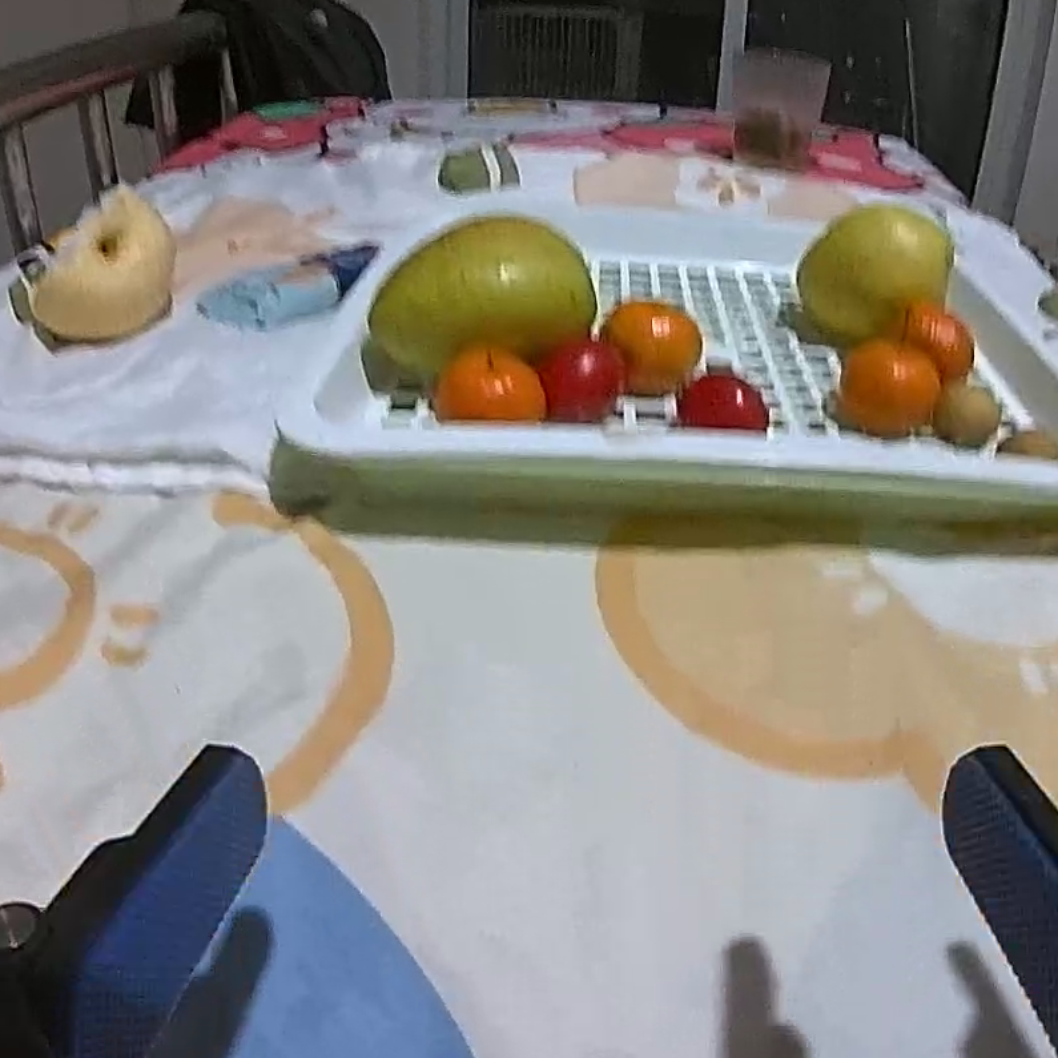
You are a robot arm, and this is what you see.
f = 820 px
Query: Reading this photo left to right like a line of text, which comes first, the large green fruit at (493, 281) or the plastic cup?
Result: the large green fruit
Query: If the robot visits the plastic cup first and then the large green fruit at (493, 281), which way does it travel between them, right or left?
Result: left
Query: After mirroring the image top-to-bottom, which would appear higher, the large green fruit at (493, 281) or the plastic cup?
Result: the large green fruit
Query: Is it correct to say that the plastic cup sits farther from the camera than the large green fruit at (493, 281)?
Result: yes
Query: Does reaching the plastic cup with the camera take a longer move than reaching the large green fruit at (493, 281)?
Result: yes
